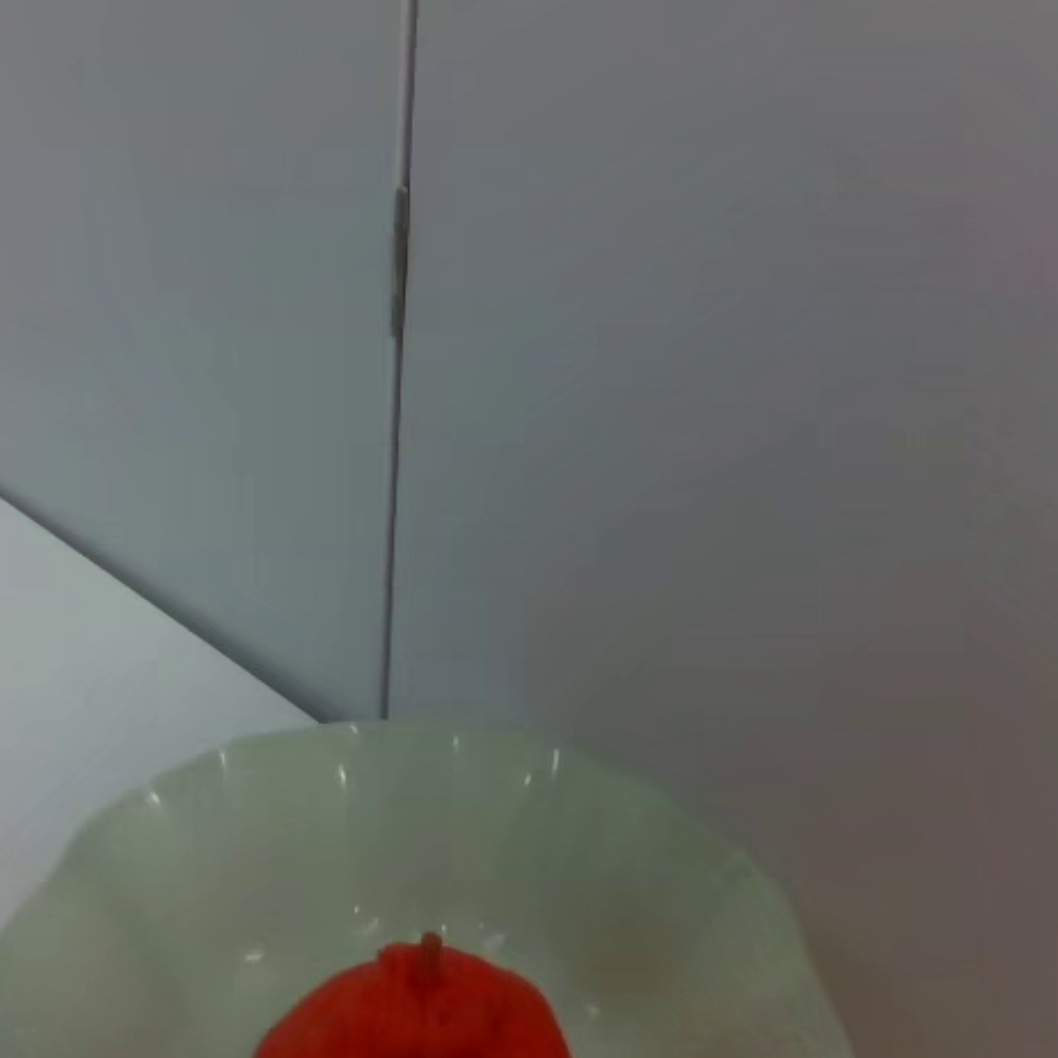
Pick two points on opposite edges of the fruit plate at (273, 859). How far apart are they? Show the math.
Physical span: about 20.7 cm
Edges: (19, 911), (788, 911)
Apparent span = 788 - 19 = 769 px
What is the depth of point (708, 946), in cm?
39.0
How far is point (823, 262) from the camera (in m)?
0.326
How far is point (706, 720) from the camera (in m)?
0.401
